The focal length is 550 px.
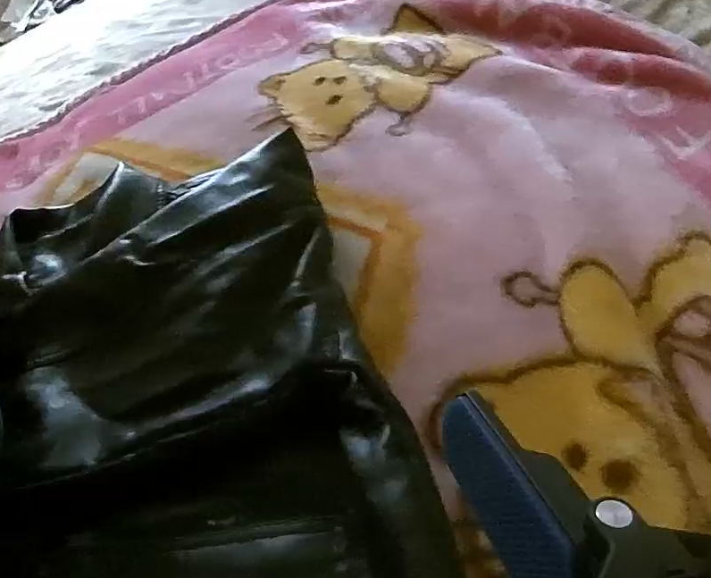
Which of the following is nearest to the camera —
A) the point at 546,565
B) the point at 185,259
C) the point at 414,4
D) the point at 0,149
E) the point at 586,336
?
the point at 546,565

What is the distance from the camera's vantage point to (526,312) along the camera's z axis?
0.276 meters

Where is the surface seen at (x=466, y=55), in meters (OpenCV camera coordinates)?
(0.106, -0.198, 0.446)

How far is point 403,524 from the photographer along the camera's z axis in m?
0.200

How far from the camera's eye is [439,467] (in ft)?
0.779

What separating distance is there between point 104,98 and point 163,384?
0.555 meters

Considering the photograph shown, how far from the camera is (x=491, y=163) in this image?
1.159 feet

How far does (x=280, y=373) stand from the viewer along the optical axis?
10.08 inches

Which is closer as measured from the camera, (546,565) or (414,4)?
(546,565)

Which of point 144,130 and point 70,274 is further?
point 144,130

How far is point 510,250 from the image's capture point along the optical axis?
0.304 m

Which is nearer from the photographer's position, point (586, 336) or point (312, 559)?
point (312, 559)

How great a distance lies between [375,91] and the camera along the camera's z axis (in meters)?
0.462

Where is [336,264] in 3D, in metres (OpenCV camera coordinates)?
(-0.012, -0.015, 0.344)

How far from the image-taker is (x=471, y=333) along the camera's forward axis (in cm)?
28.0

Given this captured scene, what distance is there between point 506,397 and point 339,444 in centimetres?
8.0

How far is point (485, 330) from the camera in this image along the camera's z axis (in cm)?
27.8

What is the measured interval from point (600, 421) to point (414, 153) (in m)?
0.239

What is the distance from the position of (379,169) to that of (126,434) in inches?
9.84

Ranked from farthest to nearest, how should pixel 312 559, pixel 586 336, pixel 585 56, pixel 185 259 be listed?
pixel 585 56 → pixel 185 259 → pixel 586 336 → pixel 312 559

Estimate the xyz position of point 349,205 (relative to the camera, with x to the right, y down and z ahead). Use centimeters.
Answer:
(-0.3, -5.8, 37.7)

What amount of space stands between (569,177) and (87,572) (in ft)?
1.137

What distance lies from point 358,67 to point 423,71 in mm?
75
